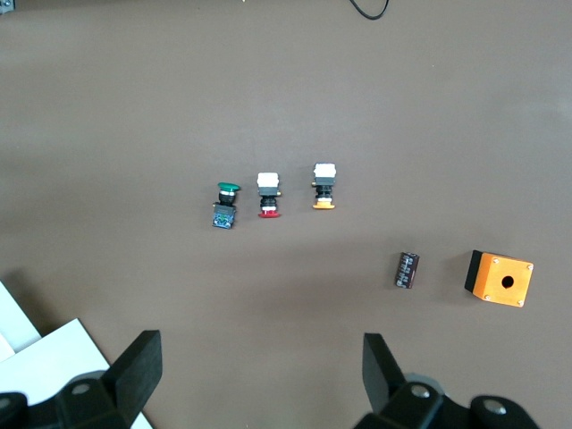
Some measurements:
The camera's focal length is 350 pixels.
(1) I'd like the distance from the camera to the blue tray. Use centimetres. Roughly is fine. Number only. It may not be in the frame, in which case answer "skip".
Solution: skip
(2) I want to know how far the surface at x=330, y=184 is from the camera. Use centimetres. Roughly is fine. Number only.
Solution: 61
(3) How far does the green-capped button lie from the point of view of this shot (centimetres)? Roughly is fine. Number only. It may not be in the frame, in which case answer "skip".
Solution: 62
